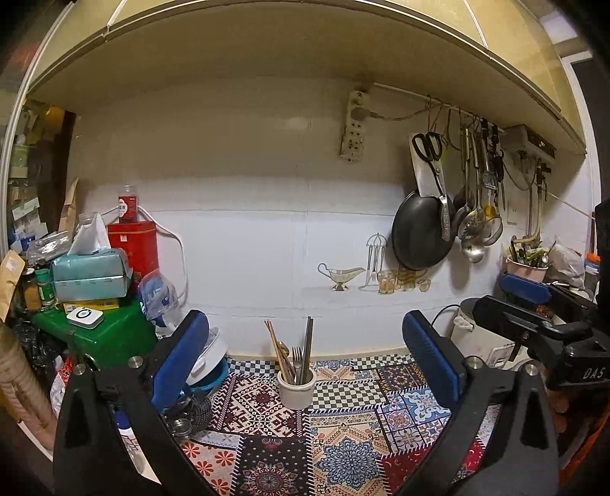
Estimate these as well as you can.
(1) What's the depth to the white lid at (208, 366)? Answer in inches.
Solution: about 17.5in
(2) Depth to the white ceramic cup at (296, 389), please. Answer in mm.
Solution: about 454mm
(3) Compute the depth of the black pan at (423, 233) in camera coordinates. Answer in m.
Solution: about 0.553m
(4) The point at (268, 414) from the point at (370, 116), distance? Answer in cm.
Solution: about 77.0cm
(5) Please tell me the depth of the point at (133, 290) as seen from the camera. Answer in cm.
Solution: about 46.3cm
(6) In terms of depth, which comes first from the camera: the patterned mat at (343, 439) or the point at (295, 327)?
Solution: the patterned mat at (343, 439)
